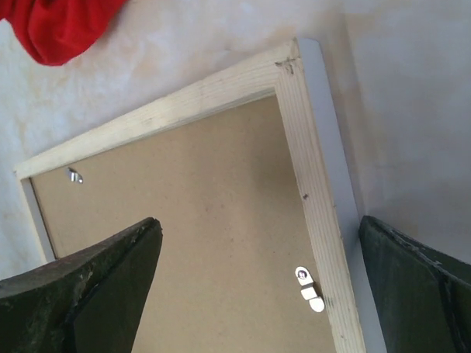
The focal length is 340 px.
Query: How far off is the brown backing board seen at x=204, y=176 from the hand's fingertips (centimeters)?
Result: 6.1 cm
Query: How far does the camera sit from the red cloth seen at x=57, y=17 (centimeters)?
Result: 19.4 cm
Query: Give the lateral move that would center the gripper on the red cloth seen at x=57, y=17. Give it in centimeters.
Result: Left by 12.0 cm
